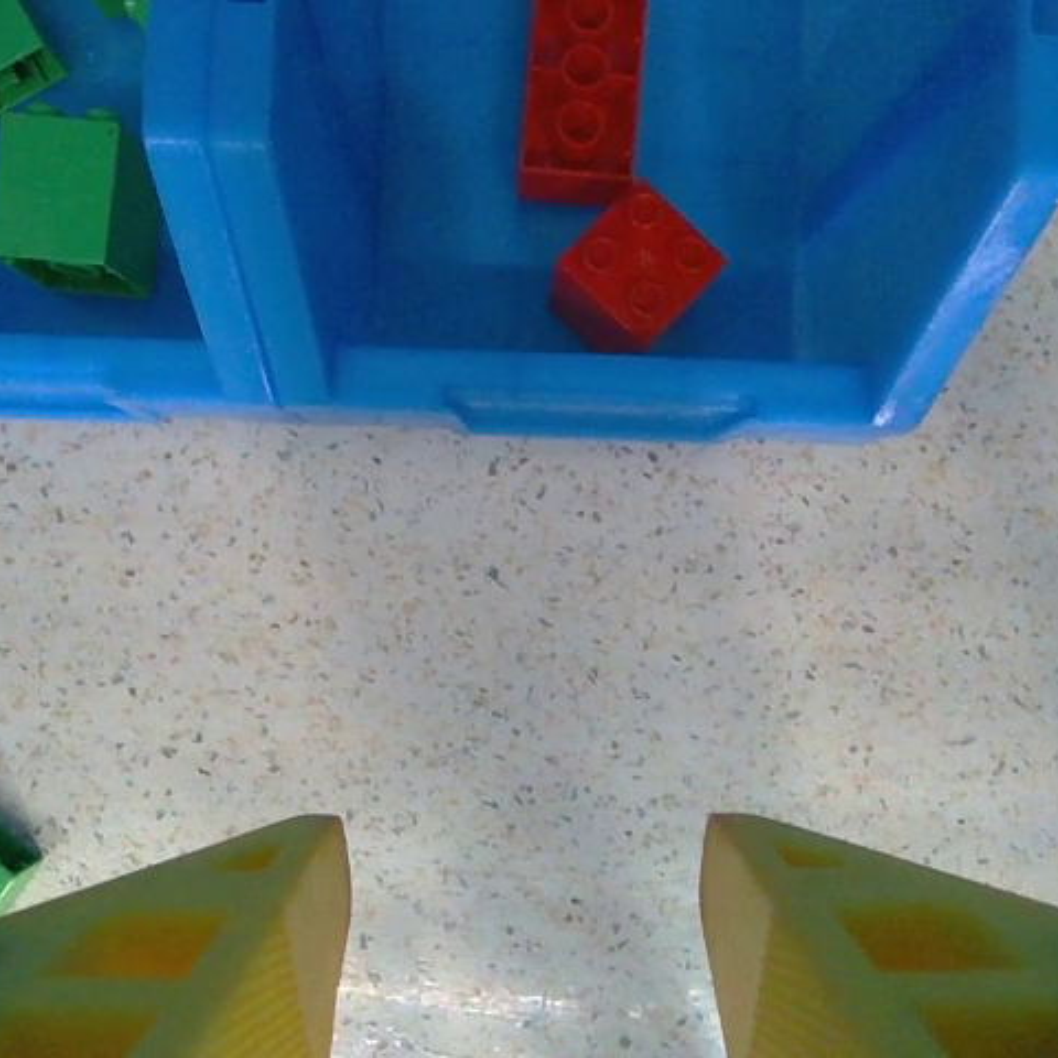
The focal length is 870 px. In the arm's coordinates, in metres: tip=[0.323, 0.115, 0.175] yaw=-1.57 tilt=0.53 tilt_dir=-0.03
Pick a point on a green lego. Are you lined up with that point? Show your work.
Green lego: pixel (76, 219)
Going straight down, the gripper lands at: (513, 692)
Offset right in the picture ≈ -0.114 m
Offset up in the picture ≈ 0.128 m
Picture right, in the arm's axes = (cos(yaw), sin(yaw)) = (cos(-1.57), sin(-1.57)) = (0.001, -1.000)
Picture up, in the arm's axes = (-sin(yaw), cos(yaw)) = (1.000, 0.001)
Move = offset right × picture right + offset up × picture up = -0.114 × (0.001, -1.000) + 0.128 × (1.000, 0.001) = (0.128, 0.114) m
New position = tip + move = (0.323, 0.115) + (0.128, 0.114) = (0.451, 0.229) m
Length of the move = √(0.128² + 0.114²) = 0.171 m
Lined up (within 0.02 m)? 0.171 ≥ 0.02, so no
